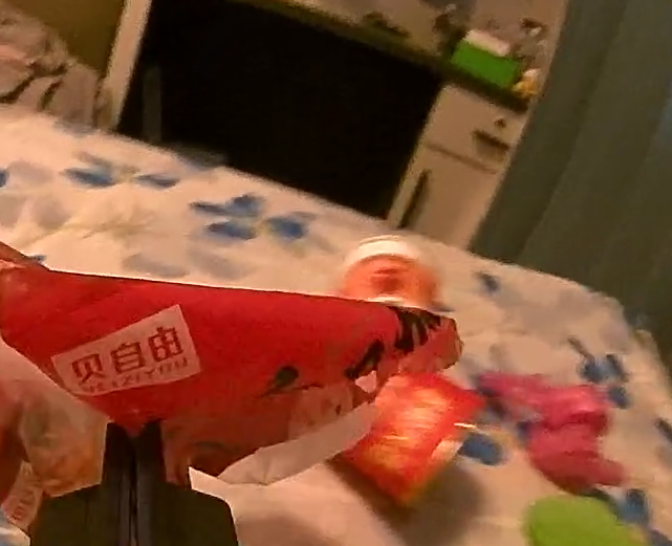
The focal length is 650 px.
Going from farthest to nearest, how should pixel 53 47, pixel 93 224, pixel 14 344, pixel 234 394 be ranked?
pixel 53 47, pixel 93 224, pixel 234 394, pixel 14 344

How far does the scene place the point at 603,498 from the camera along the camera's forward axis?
0.392 meters

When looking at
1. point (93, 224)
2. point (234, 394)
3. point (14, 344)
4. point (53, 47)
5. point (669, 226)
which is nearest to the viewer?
point (14, 344)

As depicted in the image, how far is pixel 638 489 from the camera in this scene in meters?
0.424

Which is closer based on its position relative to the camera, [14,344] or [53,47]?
[14,344]

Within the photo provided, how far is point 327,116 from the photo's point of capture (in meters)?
1.566

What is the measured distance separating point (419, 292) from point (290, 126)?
4.220ft

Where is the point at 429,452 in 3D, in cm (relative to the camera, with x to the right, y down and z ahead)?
(4.3, 7.6, 26.9)

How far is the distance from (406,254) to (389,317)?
28.5cm

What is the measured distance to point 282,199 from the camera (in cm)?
61.5

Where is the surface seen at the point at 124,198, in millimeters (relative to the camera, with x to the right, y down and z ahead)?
(-164, -59, 476)

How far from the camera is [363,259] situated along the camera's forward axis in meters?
0.406

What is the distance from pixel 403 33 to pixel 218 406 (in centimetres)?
194.0

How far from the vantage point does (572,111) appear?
4.079 ft

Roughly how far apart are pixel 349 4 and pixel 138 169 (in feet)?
4.972

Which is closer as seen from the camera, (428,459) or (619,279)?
(428,459)

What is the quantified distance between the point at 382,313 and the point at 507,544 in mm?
243

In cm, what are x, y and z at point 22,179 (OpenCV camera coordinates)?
(-23.4, -7.3, 43.8)

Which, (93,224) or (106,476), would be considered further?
(93,224)

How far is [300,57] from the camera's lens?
60.32 inches

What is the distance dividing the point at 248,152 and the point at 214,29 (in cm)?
33.8

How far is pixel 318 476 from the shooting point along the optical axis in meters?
0.295

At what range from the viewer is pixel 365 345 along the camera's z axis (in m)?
0.121
